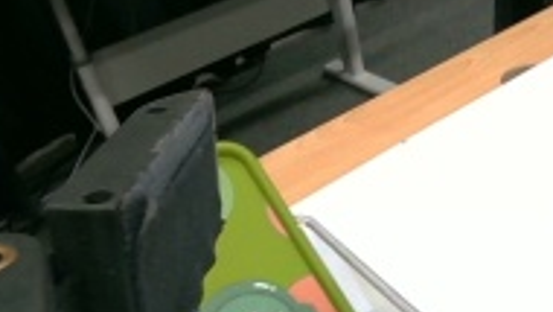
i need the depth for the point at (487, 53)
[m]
The depth is 0.552 meters.
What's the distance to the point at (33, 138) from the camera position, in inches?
I'd say 71.6 inches.
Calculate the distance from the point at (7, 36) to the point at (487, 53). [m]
Around 1.409 meters, point to point.
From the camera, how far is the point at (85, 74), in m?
It's 1.574 meters away.
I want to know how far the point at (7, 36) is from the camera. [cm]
Maybe 166.2 centimeters.
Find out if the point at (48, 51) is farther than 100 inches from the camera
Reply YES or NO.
NO
